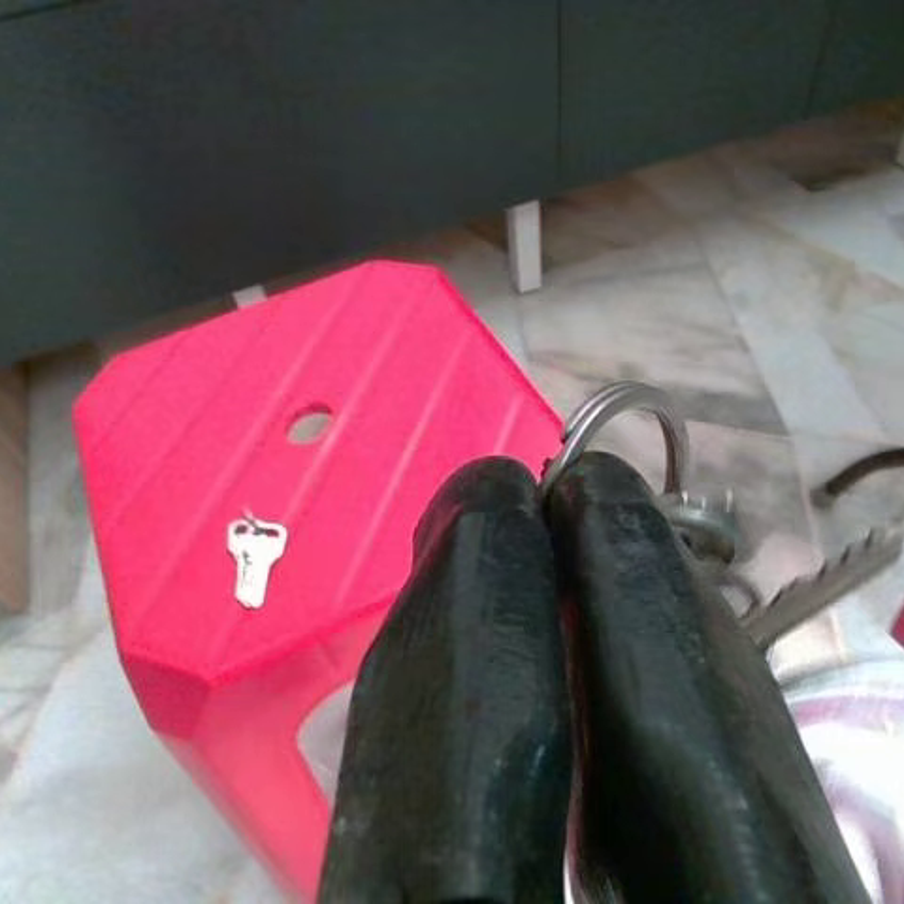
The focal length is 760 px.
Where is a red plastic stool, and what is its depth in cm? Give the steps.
Location: (377, 349)
Opposite edges: (151, 726), (405, 266)
Apparent size = sqrt((405 - 151)^2 + (726 - 266)^2) = 525 px
True size: about 32.2 cm
Depth = focal length * true size / apparent size = 760 * 32.2 / 525 = 46.6 cm
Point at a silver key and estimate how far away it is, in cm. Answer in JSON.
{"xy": [257, 541], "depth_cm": 38.4}
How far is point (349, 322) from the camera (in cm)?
49.5
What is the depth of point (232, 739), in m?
0.372
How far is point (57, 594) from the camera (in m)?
0.899
